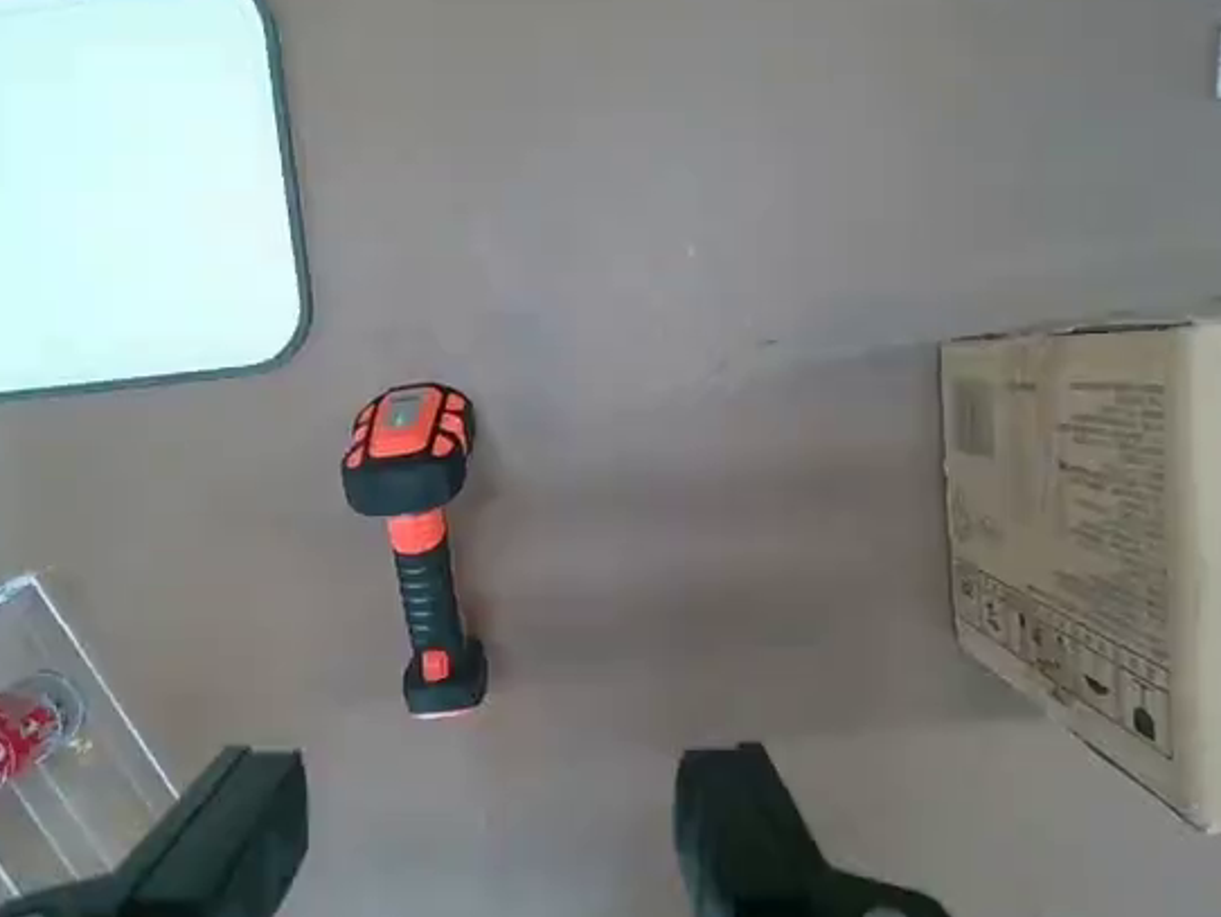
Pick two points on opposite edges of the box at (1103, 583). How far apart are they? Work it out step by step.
Actual span ≈ 19.7 cm
Endpoints: (1103, 323), (1103, 753)
Span in pixels = 753 − 323 = 430 px
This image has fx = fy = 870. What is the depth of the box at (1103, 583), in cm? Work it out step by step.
Distance = focal length × actual span / span in pixels = 870 × 19.7 / 430 = 39.9 cm
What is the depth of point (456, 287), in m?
0.549
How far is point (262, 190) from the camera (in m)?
0.541
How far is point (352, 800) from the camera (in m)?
0.603
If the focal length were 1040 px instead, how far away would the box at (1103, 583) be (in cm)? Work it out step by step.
Distance = focal length × actual span / span in pixels = 1040 × 19.7 / 430 = 47.6 cm
